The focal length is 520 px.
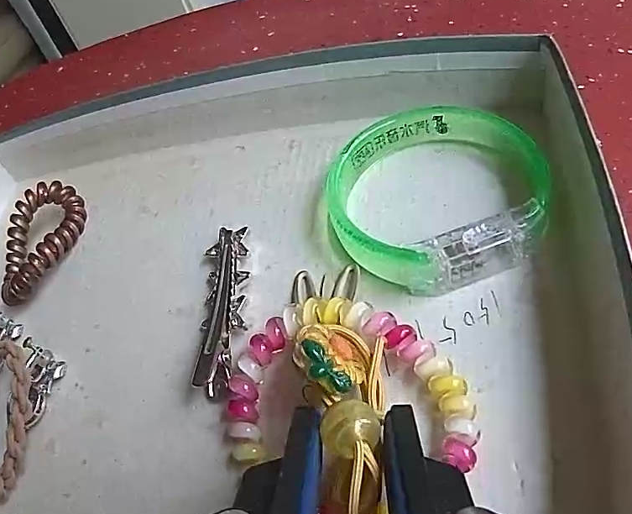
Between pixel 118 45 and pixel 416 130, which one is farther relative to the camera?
pixel 118 45

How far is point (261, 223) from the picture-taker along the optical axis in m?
0.189

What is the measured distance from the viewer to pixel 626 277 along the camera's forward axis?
0.107m

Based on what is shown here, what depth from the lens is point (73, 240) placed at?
210 mm

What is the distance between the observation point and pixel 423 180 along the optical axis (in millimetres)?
181

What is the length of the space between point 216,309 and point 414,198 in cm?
7.7

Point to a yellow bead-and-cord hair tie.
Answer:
[349,426]

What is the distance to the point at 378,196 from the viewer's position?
0.182 metres

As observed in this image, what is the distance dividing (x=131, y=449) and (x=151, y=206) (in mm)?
105

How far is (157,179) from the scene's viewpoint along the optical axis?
0.223 m

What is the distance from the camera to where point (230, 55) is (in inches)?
11.19

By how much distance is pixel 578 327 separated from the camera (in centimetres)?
13.1

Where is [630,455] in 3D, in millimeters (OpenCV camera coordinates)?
(70, 43, 93)

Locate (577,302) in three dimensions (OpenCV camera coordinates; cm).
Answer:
(7.5, 1.2, 13.5)

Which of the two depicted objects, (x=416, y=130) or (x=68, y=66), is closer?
(x=416, y=130)

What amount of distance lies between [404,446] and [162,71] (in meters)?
0.279

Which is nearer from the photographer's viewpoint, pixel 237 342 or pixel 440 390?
pixel 440 390

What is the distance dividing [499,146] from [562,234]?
43 mm
